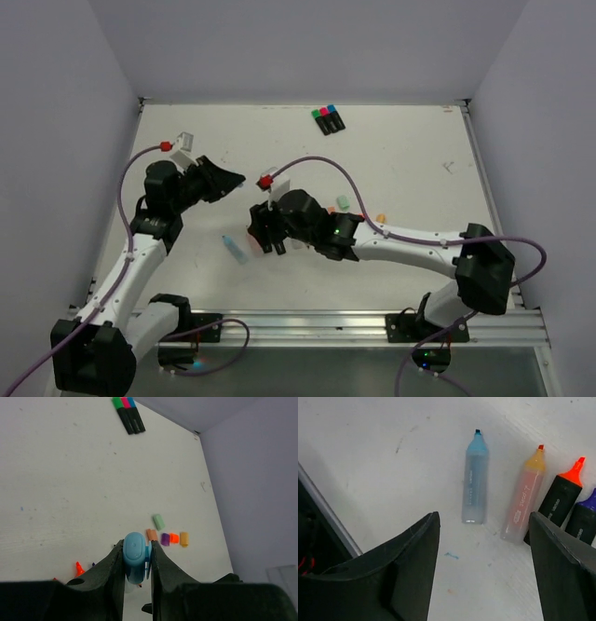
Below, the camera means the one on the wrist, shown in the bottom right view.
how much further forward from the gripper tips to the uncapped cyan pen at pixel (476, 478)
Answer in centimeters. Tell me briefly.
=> 10.6 cm.
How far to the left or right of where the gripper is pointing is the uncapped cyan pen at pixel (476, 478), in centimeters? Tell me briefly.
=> Approximately 1.0 cm left.
